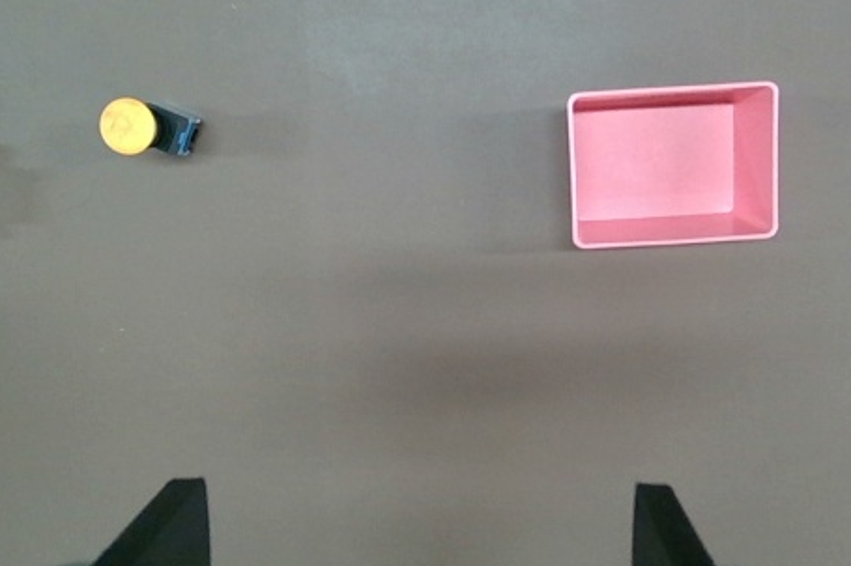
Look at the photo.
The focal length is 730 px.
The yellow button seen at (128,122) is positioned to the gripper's left.
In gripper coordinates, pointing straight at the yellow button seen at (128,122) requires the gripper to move up.
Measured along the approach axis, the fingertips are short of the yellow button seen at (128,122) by 35 centimeters.
